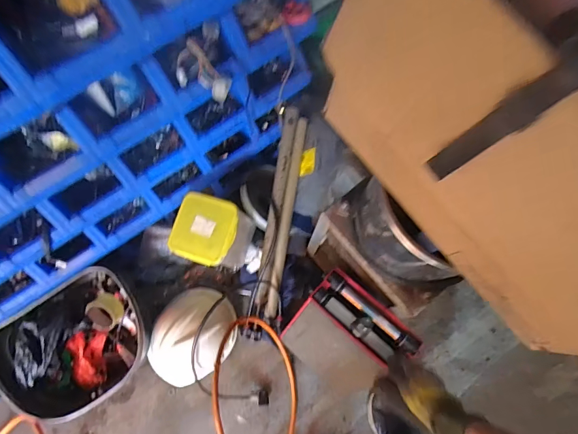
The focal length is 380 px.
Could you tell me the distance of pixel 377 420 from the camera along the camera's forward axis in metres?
1.01

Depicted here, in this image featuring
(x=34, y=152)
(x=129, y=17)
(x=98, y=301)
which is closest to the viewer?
(x=129, y=17)

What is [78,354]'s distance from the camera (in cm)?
99.3

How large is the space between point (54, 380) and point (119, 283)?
298 millimetres

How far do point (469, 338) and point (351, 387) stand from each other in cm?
37.4

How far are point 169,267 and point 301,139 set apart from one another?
52.0cm

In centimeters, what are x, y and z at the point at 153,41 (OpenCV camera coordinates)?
(-18.7, -24.2, 52.7)

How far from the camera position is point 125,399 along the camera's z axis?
1040 mm

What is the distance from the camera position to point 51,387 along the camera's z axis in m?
0.99

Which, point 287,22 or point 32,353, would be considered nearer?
point 287,22

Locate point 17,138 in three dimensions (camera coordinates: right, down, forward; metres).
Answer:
(-0.450, -0.129, 0.628)

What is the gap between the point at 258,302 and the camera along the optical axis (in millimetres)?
1058

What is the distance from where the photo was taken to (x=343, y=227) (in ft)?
2.35

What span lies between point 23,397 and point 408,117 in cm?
110.8

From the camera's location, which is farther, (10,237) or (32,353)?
(32,353)

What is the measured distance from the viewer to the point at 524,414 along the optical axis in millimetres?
1120

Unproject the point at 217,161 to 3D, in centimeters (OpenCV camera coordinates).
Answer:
(-19.1, -14.6, 101.7)

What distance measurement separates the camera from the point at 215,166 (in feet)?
3.35

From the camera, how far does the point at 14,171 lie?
648 millimetres

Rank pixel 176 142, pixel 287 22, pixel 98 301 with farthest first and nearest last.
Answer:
1. pixel 98 301
2. pixel 176 142
3. pixel 287 22

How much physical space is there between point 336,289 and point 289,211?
0.32 meters

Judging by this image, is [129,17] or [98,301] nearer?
[129,17]

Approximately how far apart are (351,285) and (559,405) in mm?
738
